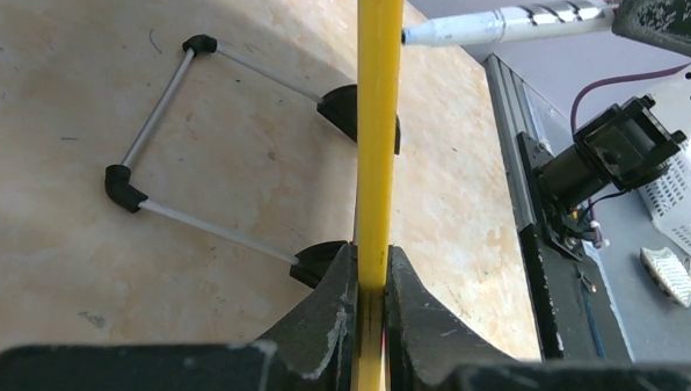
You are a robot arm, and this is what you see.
**Question:** what is distance between the spot at [187, 158] and the spot at [37, 207]
[a] 3.2 inches [b] 1.5 inches
**Answer:** a

**Question:** Between the spot at [12, 35] and the spot at [504, 99], what's the distance?
[a] 66.9 inches [b] 39.6 inches [c] 23.4 inches [d] 113.1 inches
**Answer:** c

**Question:** Seen from the camera, which is farther off, the spot at [37, 207] or the spot at [12, 35]?
[a] the spot at [12, 35] [b] the spot at [37, 207]
**Answer:** a

**Question:** How far is the spot at [297, 89] from where the picture was taken?
[a] 15.2 inches [b] 30.7 inches
**Answer:** a

